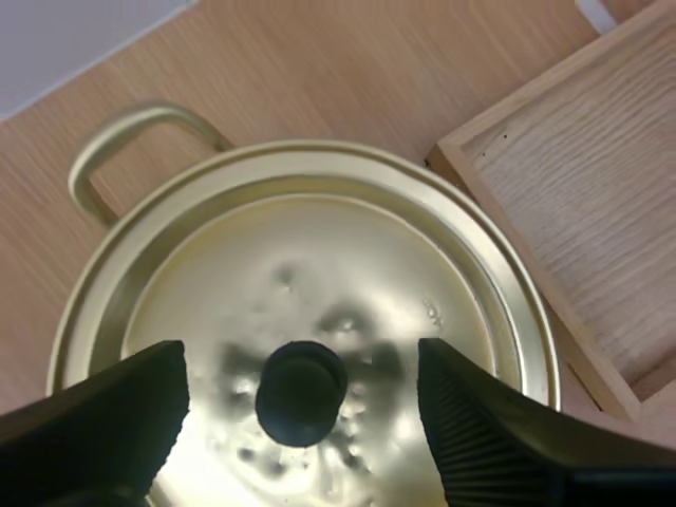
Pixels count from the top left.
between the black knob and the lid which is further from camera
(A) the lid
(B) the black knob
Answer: (A)
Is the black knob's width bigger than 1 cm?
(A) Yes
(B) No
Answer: (A)
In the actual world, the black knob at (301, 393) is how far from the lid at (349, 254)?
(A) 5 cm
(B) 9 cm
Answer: (A)
